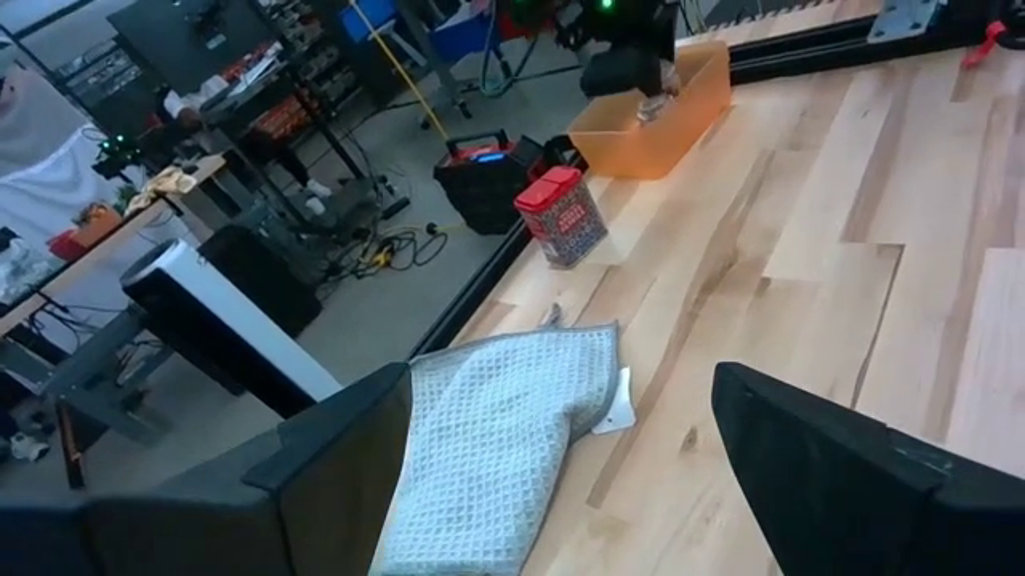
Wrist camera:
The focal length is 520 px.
- How wide does the red container @ 556,207 measure? Reply in plain English.
- Looks like 7 centimeters.
- What is the distance between the box @ 631,151 and the red container @ 556,207, measured point to point? Reply in plain English.
- Looks like 14 centimeters.
